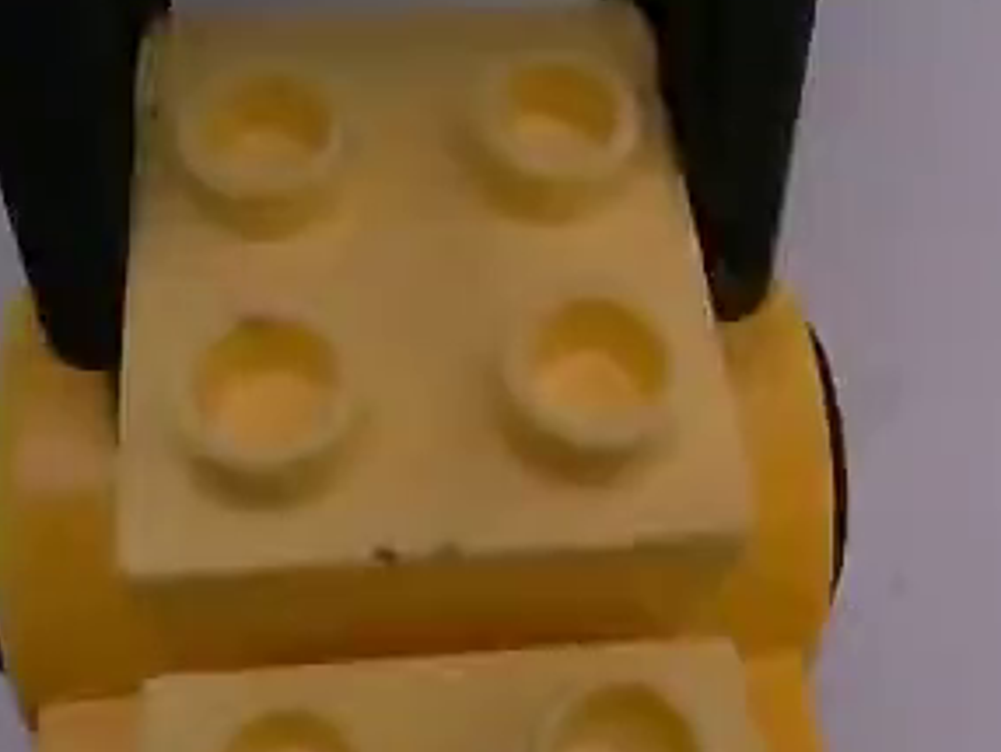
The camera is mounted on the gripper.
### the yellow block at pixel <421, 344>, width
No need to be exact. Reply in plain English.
Around 3 cm across.

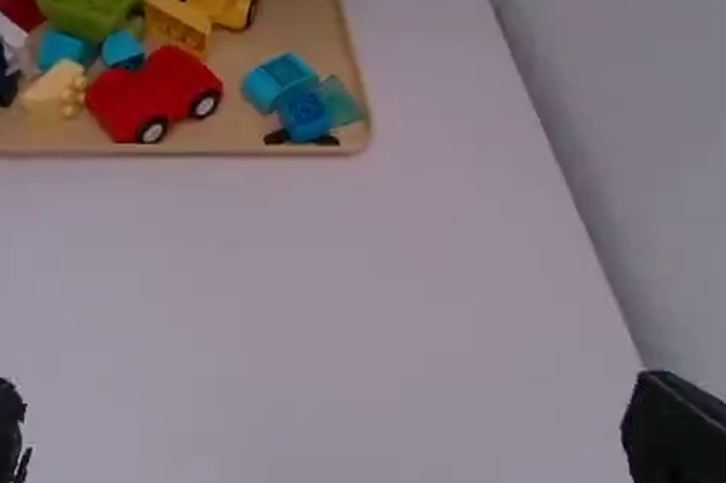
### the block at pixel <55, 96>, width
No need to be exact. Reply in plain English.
Around 5 cm across.

